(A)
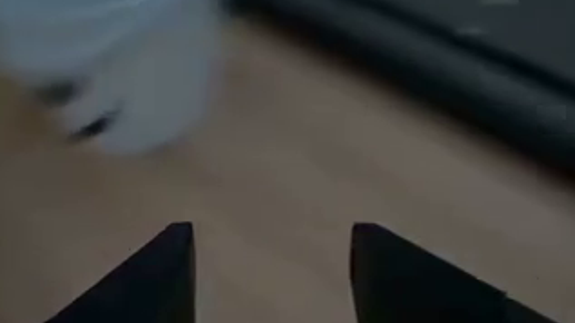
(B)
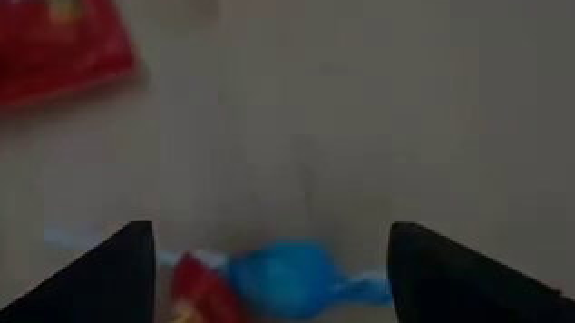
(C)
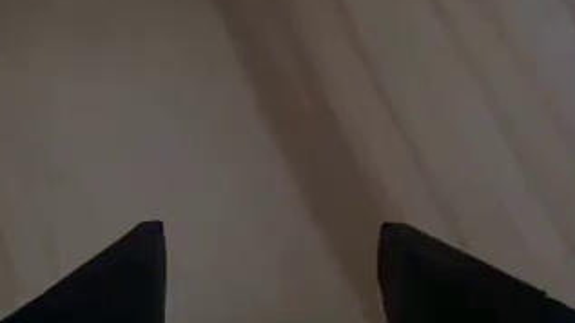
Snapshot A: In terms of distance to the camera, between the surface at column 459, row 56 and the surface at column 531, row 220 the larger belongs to the surface at column 459, row 56.
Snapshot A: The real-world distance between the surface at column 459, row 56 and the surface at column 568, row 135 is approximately 8 cm.
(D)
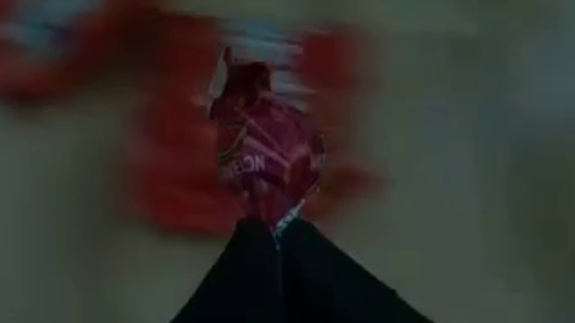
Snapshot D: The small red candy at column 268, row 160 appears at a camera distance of 15 cm.
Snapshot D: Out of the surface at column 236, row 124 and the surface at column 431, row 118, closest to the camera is the surface at column 236, row 124.
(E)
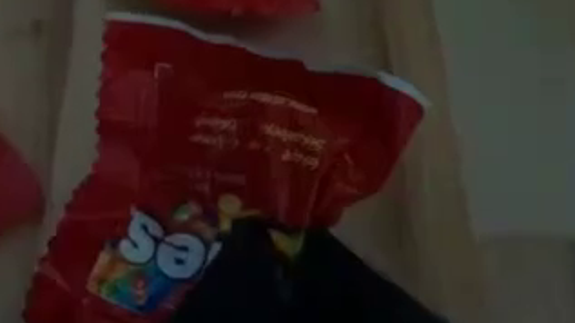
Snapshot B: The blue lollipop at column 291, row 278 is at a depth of 14 cm.
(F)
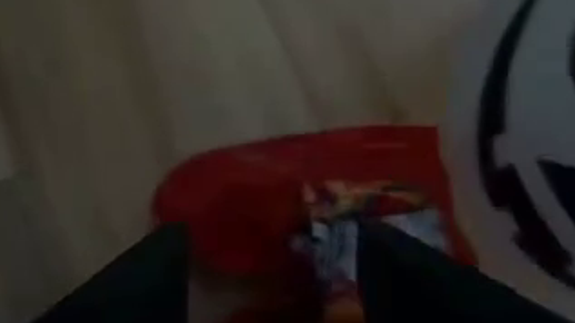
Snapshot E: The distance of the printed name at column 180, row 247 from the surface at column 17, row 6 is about 8 cm.
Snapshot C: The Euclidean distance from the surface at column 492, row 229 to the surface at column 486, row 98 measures 5 cm.
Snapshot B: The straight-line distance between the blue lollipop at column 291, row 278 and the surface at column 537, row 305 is 7 cm.
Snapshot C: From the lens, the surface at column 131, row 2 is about 25 cm away.
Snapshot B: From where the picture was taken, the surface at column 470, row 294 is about 8 cm away.
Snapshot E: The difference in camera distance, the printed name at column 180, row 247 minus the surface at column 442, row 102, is -4 cm.
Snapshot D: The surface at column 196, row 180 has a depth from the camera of 15 cm.
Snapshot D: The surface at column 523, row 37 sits 23 cm from the camera.
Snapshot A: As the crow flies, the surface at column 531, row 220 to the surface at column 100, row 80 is 23 cm.
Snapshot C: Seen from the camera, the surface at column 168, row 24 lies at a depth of 25 cm.
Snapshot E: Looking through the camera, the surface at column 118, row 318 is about 11 cm away.
